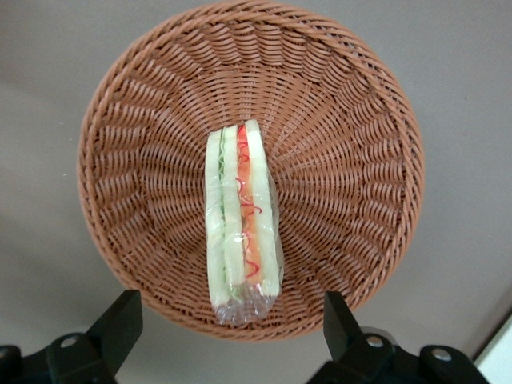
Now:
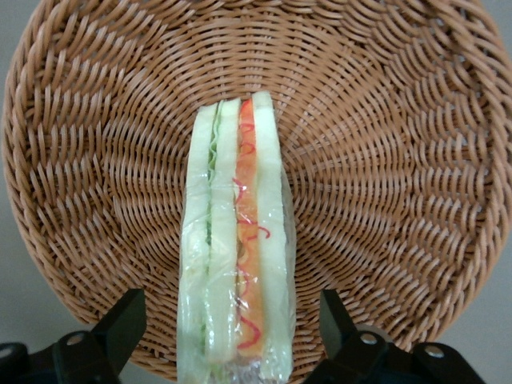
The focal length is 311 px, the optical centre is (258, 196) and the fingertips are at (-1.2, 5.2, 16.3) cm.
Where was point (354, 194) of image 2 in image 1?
[321, 186]
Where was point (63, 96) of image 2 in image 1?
[116, 131]
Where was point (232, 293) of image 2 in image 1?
[240, 246]
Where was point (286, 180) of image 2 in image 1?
[270, 177]
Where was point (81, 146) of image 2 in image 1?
[126, 165]
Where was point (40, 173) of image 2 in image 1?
[101, 185]
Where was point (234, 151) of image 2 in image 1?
[235, 160]
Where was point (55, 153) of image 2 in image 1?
[110, 170]
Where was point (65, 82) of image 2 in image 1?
[118, 122]
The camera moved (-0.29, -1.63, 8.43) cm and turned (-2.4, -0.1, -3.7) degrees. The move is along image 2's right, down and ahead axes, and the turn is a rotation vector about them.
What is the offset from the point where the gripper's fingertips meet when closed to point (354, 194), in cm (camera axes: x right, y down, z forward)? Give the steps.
In image 1: (321, 186)
Lens distortion: small
Corrected for the turn = (321, 186) rotated by (2.4, 0.1, 3.7) degrees = (323, 177)
Parallax in x = 323 - 354 = -31 px
Pixels from centre = 323 - 258 = 65 px
Depth = (focal length * move right - pixels from centre * move ahead) / parallax = (311 * (-0.29) - 65 * 8.43) / (-31) = (-90.19 - 547.95) / (-31) = -638.14 / (-31) = 20.6 cm
Right of the camera = (x - centre x) * depth / focal length = (354 - 258) * 20.6 / 311 = 6.4 cm
Down from the camera = (y - centre y) * depth / focal length = (194 - 196) * 20.6 / 311 = -0.1 cm
Offset = (right, down, depth) - fingertips = (6.4, -0.1, 20.6) - (-1.2, 5.2, 16.3) = (7.6, -5.3, 4.3) cm
Would the fingertips close on that exact spot? no
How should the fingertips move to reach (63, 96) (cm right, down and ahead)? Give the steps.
In image 1: (116, 131)
Lens distortion: small
Corrected for the turn = (116, 131) rotated by (2.4, 0.1, 3.7) degrees = (120, 108)
Parallax in x = 120 - 63 = 57 px
Pixels from centre = 120 - 258 = -138 px
Depth = (focal length * move right - pixels from centre * move ahead) / parallax = (311 * (-0.29) - (-138) * 8.43) / 57 = (-90.19 - (-1163.34)) / 57 = 1073.15 / 57 = 18.8 cm
Right of the camera = (x - centre x) * depth / focal length = (63 - 258) * 18.8 / 311 = -11.8 cm
Down from the camera = (y - centre y) * depth / focal length = (96 - 196) * 18.8 / 311 = -6.0 cm
Offset = (right, down, depth) - fingertips = (-11.8, -6.0, 18.8) - (-1.2, 5.2, 16.3) = (-10.6, -11.2, 2.5) cm
Would the fingertips close on that exact spot? no
